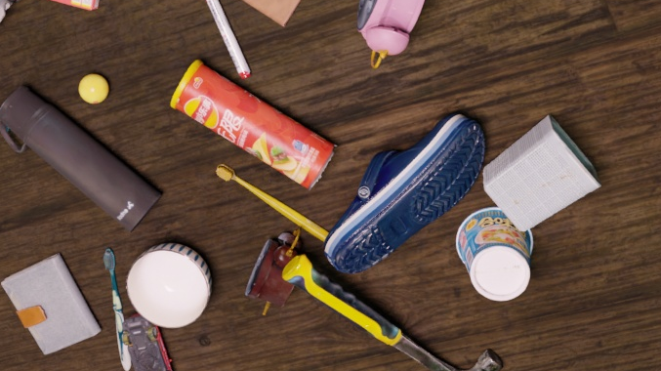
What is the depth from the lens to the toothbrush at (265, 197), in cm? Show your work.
Opposite edges: (216, 167), (327, 237)
Actual size parallel to the image plane ≈ 17.8 cm
Size in pixels = sqrt((327 - 216)^2 + (237 - 167)^2) = 131 px
Focal length ≈ 900 px
Depth = focal length * actual size / size in pixels = 900 * 17.8 / 131 = 122.3 cm
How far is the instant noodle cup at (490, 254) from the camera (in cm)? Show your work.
Opposite edges: (495, 207), (495, 301)
Actual size parallel to the image plane ≈ 11.8 cm
Size in pixels = 301 - 207 = 94 px
Depth = focal length * actual size / size in pixels = 900 * 11.8 / 94 = 113.0 cm
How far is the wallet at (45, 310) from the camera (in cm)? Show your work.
Opposite edges: (28, 266), (72, 345)
Actual size parallel to the image plane ≈ 13.1 cm
Size in pixels = sqrt((72 - 28)^2 + (345 - 266)^2) = 90 px
Depth = focal length * actual size / size in pixels = 900 * 13.1 / 90 = 131.0 cm
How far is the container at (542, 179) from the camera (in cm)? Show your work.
Opposite edges: (500, 208), (577, 145)
Actual size parallel to the image plane ≈ 12.2 cm
Size in pixels = sqrt((577 - 500)^2 + (208 - 145)^2) = 99 px
Depth = focal length * actual size / size in pixels = 900 * 12.2 / 99 = 110.9 cm
